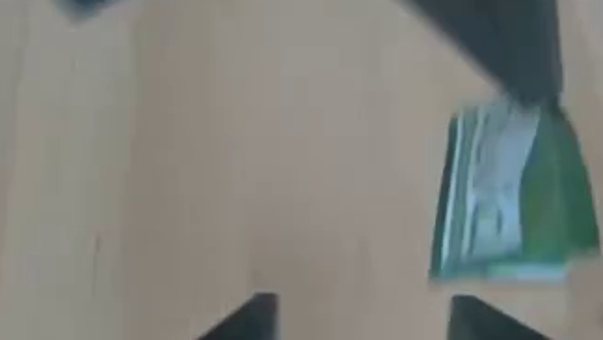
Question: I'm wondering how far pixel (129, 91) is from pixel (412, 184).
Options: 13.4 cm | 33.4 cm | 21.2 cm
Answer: 13.4 cm

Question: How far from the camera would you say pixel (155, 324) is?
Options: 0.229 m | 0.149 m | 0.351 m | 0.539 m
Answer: 0.229 m

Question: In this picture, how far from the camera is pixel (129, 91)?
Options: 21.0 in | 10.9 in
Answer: 10.9 in

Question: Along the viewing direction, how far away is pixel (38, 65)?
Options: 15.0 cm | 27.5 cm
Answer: 27.5 cm

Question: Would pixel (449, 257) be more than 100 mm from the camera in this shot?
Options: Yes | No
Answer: Yes

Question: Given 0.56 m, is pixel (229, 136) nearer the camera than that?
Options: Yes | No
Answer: Yes

